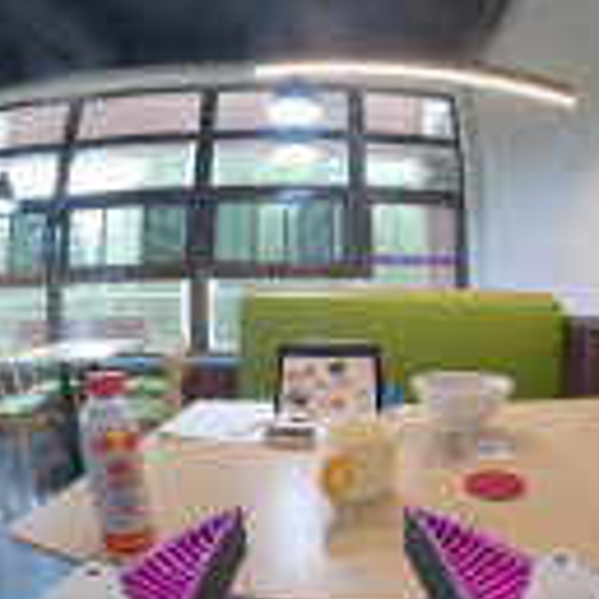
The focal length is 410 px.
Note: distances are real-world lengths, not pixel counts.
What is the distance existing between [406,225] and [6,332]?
3.703 metres

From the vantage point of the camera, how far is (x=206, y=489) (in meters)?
0.494

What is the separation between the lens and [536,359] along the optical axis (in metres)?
1.412

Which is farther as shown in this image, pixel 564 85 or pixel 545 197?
pixel 545 197

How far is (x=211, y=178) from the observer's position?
333.4cm

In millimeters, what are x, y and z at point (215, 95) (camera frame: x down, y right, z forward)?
(-1887, -784, 3319)

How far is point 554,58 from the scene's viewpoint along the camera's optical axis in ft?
5.264

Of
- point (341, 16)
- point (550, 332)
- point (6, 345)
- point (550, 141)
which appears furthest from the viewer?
point (6, 345)

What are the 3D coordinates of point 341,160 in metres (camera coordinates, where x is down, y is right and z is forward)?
(-1.224, 0.341, 3.384)

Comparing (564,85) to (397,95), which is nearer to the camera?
(564,85)

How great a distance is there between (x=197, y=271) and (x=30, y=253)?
5.184 ft

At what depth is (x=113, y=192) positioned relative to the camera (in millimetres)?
3198

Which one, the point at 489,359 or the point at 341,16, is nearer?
the point at 489,359

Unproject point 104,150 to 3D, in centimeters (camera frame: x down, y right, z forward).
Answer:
(-139.0, -176.5, 318.2)

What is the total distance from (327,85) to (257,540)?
3.708 meters

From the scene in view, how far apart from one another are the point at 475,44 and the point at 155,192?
9.667 feet

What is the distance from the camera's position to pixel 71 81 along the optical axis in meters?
2.789

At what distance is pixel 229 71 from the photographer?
3.169m

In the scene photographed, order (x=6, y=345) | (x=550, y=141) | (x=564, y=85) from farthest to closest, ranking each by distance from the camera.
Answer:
(x=6, y=345) → (x=550, y=141) → (x=564, y=85)

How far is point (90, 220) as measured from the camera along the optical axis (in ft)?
10.386

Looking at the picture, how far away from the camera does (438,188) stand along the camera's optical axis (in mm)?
3386

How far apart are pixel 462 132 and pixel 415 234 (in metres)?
1.072

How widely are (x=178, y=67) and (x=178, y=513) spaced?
3692 mm
